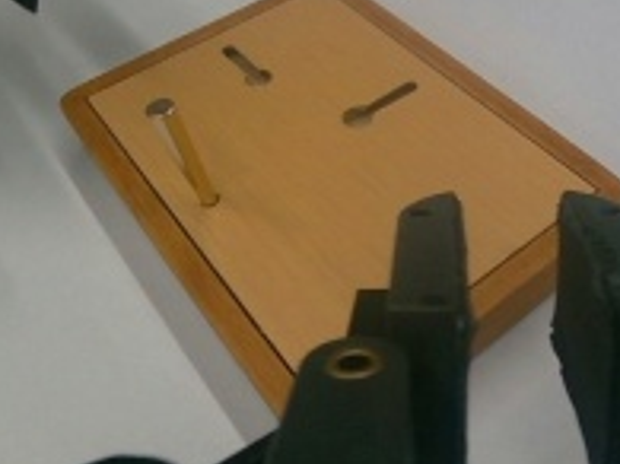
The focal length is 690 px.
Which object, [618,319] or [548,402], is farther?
[548,402]

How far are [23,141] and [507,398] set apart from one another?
20.8 cm

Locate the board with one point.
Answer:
(414, 185)

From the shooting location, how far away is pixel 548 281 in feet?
0.639

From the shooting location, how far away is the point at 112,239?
0.251 meters

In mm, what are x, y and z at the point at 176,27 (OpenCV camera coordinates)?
(-57, -91, 320)

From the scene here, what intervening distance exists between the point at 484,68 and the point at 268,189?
10.8 cm

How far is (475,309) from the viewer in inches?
7.38

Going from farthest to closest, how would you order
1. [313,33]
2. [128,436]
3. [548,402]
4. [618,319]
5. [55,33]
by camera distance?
[55,33] > [313,33] > [128,436] > [548,402] > [618,319]

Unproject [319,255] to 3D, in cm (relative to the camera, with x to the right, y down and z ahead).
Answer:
(0.4, 0.7, 20.4)

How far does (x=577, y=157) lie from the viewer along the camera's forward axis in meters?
0.209

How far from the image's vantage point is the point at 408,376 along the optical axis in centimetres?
6.8

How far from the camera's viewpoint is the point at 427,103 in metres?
0.234

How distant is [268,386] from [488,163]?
0.094 m

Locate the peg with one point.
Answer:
(189, 154)

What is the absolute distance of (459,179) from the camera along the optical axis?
211mm

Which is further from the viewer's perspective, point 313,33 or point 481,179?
point 313,33

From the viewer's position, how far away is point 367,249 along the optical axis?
0.662 feet

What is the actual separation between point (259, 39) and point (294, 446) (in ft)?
0.758
